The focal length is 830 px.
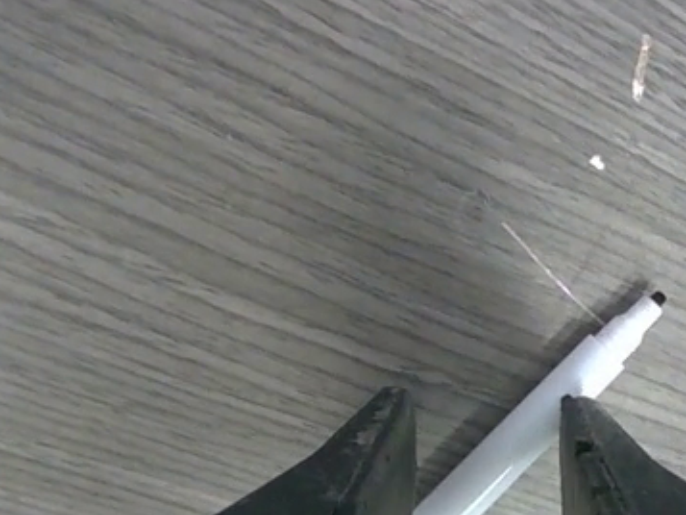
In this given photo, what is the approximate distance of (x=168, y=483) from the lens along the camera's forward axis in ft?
0.50

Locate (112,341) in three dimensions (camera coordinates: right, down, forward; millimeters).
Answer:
(-37, 14, 144)

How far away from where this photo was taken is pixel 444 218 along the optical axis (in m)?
0.14

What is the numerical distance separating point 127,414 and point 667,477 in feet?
0.30

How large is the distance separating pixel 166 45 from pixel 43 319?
0.05 meters

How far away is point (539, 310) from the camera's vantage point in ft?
0.48

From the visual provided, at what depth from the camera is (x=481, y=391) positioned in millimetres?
151

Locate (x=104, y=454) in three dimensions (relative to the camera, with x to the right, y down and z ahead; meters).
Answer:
(-0.040, 0.034, 0.149)

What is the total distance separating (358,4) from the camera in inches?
5.26

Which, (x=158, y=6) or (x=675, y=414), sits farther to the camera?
(x=675, y=414)

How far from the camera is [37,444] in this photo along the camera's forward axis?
0.485ft

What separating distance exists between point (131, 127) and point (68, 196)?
0.048 ft

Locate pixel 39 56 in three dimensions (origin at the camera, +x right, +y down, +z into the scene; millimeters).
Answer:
(-43, -29, 133)

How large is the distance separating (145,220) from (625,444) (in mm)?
82

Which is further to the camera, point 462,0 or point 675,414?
point 675,414

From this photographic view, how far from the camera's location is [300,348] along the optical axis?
0.481ft

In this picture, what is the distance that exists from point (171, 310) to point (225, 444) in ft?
0.09

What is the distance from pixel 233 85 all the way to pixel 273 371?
0.05m

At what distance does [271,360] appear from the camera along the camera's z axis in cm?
14.7

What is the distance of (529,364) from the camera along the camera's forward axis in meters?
0.15
